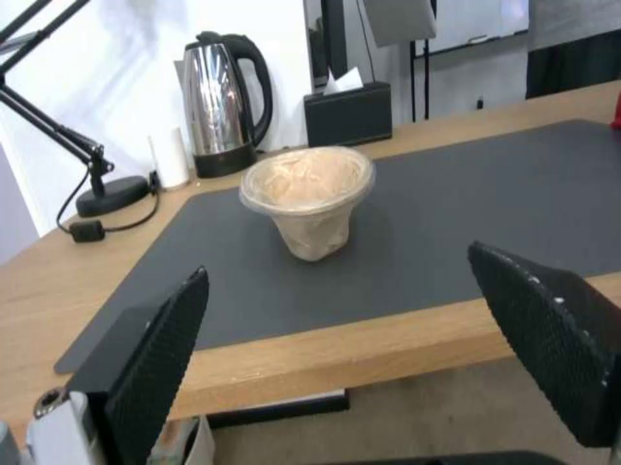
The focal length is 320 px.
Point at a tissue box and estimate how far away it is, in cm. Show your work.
Pixel: (352, 117)
Edges: (306, 124), (390, 108)
Size in pixels = sqrt((390 - 306)**2 + (124 - 108)**2) = 86 px
Actual size ~ 19.9 cm
Depth = focal length * actual size / size in pixels = 320 * 19.9 / 86 = 74.0 cm
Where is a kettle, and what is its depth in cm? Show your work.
Pixel: (225, 136)
Edges: (184, 107), (272, 96)
Size in pixels = sqrt((272 - 184)**2 + (107 - 96)**2) = 89 px
Actual size ~ 20.2 cm
Depth = focal length * actual size / size in pixels = 320 * 20.2 / 89 = 72.6 cm
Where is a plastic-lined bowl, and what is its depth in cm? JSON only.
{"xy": [309, 189], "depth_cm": 43.1}
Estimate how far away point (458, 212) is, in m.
0.380
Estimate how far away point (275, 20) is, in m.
0.768
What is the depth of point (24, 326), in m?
0.351
